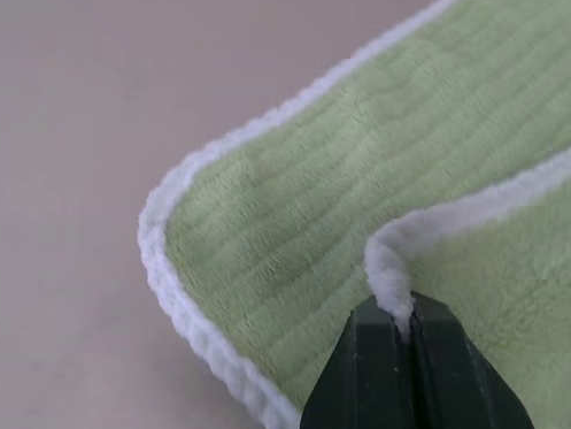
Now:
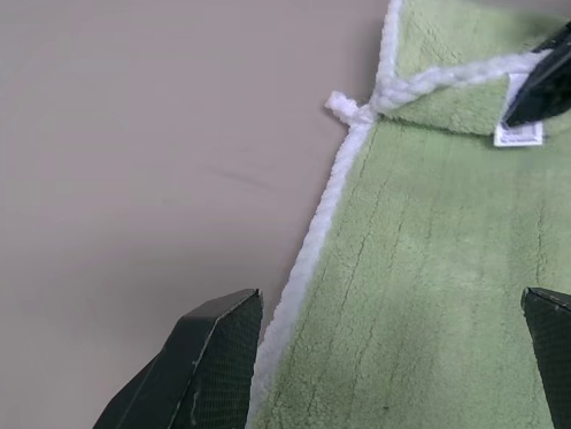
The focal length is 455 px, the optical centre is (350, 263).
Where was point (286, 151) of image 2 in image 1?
out of view
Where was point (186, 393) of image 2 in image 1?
on the gripper
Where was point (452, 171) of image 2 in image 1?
out of view
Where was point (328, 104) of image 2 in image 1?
out of view
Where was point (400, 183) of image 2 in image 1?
out of view
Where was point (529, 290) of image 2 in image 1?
on the gripper
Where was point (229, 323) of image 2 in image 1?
on the gripper
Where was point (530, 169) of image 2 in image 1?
out of view
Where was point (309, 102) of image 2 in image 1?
out of view
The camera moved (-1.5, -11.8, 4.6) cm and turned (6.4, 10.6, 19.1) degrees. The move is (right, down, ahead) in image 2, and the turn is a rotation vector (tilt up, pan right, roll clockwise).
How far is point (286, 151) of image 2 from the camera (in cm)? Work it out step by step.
Match in image 1: out of view, so can't triangulate
Depth ≈ 22.6 cm
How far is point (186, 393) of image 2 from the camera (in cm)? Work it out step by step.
Match in image 1: it moves with the camera, so can't triangulate
Depth ≈ 6.4 cm
